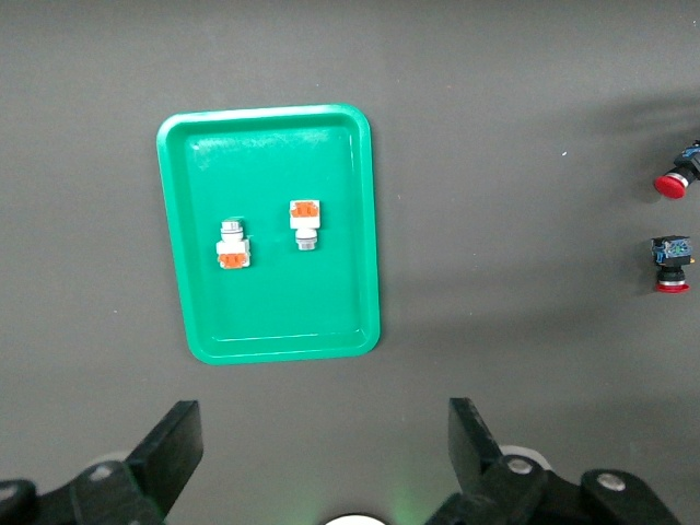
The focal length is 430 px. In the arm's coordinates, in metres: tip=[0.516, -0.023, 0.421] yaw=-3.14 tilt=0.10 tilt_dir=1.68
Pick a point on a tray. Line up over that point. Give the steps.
Tray: at (275, 301)
Going straight down, the gripper lands at: (342, 253)
Error right in the image ≈ -0.096 m
Error up in the image ≈ -0.067 m
Image right, in the arm's axes = (cos(yaw), sin(yaw)) = (cos(-3.14), sin(-3.14)) = (-1.000, -0.002)
Image up, in the arm's axes = (-sin(yaw), cos(yaw)) = (0.002, -1.000)
Move = error right × image right + error up × image up = -0.096 × (-1.000, -0.002) + (-0.067) × (0.002, -1.000) = (0.096, 0.067) m
Target = tip + move = (0.516, -0.023) + (0.096, 0.067) = (0.612, 0.044) m
Distance to move = √(0.096² + 0.067²) = 0.117 m
Lined up before the move (within 0.02 m)? 0.117 ≥ 0.02, so no
